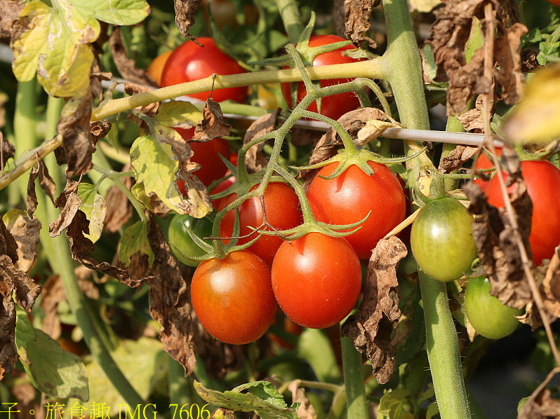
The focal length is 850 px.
Could you tell me how long the green leaf located at x=50, y=363 is in the real world in millimeters? Answer: 63
How wide does the hand have to open to take the green unripe tomato located at x=443, y=239 in millimeters? Answer: 26
Estimate the camera's range to the green leaf located at x=50, y=363. In millimeters, please. Answer: 486
